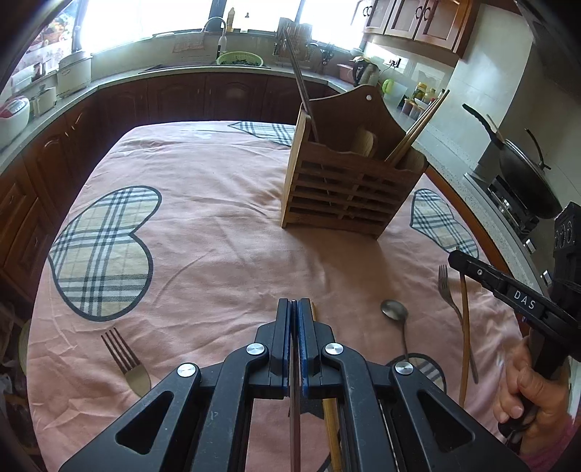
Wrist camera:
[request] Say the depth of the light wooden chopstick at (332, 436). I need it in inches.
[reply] The camera is 6.4 inches from the light wooden chopstick at (332, 436).
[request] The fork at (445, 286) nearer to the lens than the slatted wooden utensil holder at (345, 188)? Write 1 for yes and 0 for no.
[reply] 0
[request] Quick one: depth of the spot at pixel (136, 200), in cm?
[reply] 29.0 centimeters or so.
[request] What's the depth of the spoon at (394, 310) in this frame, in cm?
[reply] That's 27.0 centimeters.
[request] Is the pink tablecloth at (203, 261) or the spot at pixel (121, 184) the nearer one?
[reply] The pink tablecloth at (203, 261) is nearer.
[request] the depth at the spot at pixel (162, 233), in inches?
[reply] Close to 10.4 inches.
